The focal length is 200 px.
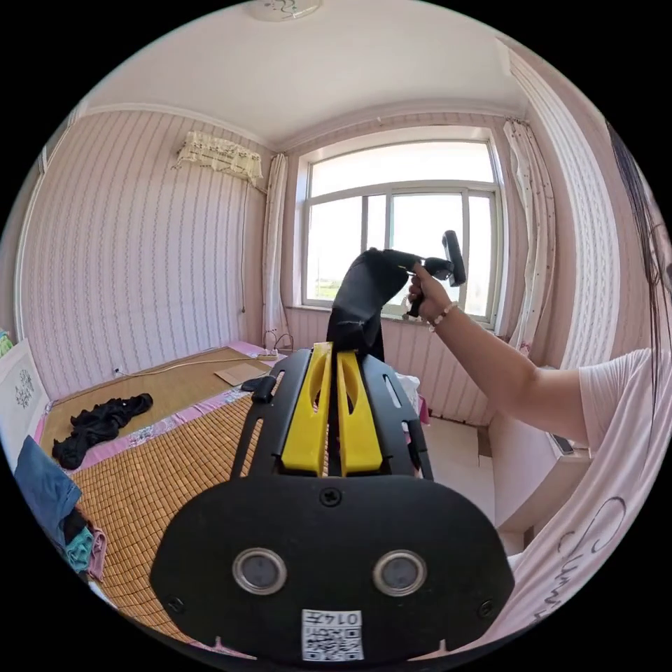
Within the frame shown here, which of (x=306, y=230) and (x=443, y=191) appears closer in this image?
(x=443, y=191)

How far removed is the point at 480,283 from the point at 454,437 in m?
1.481

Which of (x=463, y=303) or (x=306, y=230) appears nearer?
(x=463, y=303)

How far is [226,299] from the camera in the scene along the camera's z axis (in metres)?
2.017

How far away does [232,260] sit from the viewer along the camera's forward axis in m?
1.982

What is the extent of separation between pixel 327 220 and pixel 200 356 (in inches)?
85.56

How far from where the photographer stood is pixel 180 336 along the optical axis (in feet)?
5.244

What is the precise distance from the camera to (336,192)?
2054mm

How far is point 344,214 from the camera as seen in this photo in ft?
6.914

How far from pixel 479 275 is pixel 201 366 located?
2.702 metres

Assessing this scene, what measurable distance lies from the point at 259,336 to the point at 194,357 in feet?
3.095

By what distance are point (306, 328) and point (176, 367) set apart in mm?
1483

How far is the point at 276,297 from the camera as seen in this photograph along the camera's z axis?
231.4cm

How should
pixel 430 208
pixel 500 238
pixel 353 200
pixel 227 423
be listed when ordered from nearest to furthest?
pixel 227 423 → pixel 500 238 → pixel 430 208 → pixel 353 200

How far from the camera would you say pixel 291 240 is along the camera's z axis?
2240mm

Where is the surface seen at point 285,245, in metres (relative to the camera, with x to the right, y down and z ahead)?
(-0.665, -1.238, 2.284)

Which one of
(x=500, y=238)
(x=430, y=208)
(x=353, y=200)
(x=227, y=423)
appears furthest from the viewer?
(x=353, y=200)

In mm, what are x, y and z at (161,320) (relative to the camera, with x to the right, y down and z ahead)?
(-1668, -204, 1403)

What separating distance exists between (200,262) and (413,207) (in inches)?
90.45

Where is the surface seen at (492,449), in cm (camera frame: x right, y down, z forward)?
(134.0, 92.2, 124.2)

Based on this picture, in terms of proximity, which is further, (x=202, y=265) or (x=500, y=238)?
(x=202, y=265)

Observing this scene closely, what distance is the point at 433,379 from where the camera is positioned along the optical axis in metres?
1.759

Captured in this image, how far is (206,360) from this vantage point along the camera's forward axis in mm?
1614
